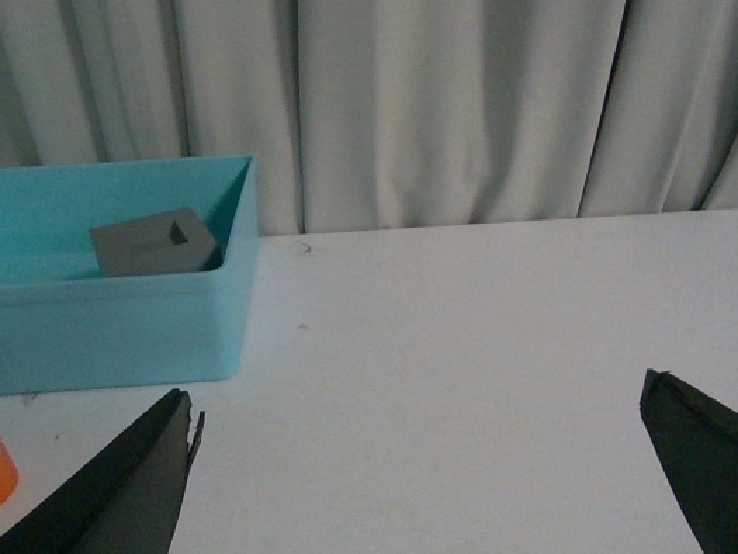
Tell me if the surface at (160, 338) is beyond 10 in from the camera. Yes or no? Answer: Yes.
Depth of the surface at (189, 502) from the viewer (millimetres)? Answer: 341 mm.
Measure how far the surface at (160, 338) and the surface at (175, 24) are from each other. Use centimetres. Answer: 30.6 cm.
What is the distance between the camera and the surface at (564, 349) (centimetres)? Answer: 46.3 cm.
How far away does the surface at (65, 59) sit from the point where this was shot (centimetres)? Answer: 51.5 cm.
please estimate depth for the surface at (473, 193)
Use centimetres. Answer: 65.2 cm.
